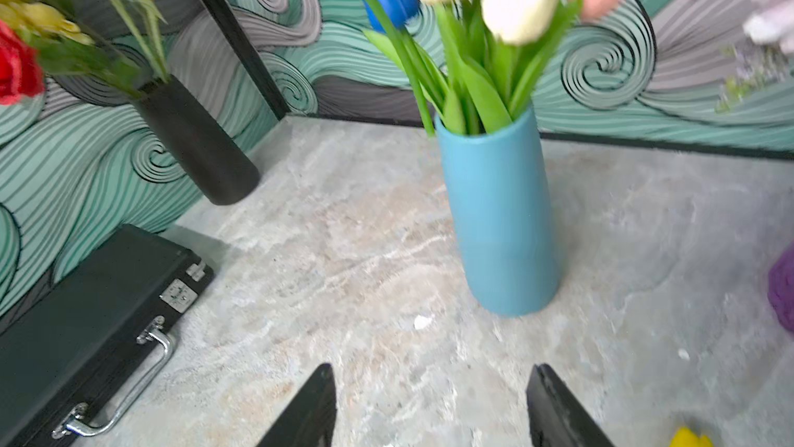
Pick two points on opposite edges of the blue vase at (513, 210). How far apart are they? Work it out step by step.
Actual span ≈ 8.2 cm
Endpoints: (454, 220), (550, 204)
Span in pixels = √((550 − 454)² + (220 − 204)²) = 97 px
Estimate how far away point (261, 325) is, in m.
0.458
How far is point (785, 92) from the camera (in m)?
0.401
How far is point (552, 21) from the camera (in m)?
0.202
